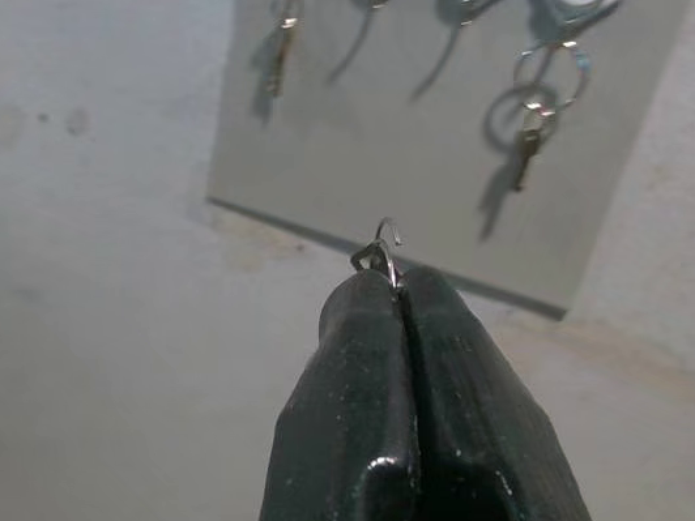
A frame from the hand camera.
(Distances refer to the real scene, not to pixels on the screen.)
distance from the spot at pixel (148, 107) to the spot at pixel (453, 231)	0.252 m.
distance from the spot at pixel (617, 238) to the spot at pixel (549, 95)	0.096 m.
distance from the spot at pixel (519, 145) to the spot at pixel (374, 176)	0.094 m.
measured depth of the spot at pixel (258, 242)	0.398 m.
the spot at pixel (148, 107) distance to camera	0.407 m.
